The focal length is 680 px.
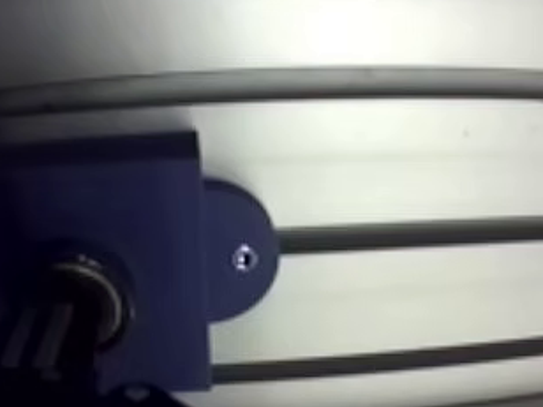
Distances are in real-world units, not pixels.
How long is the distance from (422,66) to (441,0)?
21 mm

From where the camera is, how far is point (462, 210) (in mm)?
215

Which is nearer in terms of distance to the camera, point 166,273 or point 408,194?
point 166,273

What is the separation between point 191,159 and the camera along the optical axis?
172mm

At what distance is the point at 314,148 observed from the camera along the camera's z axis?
20.1cm

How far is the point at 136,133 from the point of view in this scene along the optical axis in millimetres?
191

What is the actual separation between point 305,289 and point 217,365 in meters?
0.044

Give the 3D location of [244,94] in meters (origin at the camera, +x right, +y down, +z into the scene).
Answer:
(-0.008, -0.032, 0.196)

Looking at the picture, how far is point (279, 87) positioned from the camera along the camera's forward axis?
19.7 cm

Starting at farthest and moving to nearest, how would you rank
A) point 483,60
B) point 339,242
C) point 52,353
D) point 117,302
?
point 339,242 → point 483,60 → point 117,302 → point 52,353

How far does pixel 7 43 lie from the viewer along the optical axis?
176 mm

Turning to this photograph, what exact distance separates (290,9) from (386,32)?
0.029 m

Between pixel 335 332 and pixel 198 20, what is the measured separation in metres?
0.112

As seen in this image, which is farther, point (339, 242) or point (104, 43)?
point (339, 242)

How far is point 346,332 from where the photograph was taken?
227mm

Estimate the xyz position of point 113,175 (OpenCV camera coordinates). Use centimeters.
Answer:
(-4.0, -0.7, 17.1)

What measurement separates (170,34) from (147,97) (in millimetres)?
21

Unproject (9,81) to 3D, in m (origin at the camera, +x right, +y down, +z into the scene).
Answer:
(-0.073, -0.036, 0.180)

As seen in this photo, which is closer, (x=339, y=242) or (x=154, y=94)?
(x=154, y=94)

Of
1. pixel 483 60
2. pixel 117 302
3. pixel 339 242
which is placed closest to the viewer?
pixel 117 302

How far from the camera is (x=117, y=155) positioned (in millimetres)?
175

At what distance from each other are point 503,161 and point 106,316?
13.2 centimetres

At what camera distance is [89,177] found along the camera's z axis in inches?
6.70
